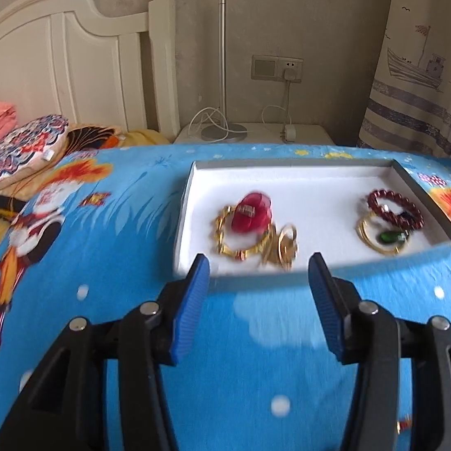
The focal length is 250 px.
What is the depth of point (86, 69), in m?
0.672
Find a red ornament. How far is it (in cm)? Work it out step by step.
Location: (252, 215)
Endpoints: (251, 192), (251, 232)
Apparent size = 232 - 192 = 40 px
Real size ~ 4.1 cm
Distance = focal length * real size / apparent size = 250 * 4.1 / 40 = 25.6 cm
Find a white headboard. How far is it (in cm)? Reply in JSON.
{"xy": [97, 63], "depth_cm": 66.7}
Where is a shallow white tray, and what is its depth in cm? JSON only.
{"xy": [320, 197], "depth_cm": 30.3}
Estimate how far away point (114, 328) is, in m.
0.069
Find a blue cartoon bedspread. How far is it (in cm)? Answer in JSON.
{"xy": [259, 388], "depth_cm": 13.6}
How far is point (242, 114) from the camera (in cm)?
87.6
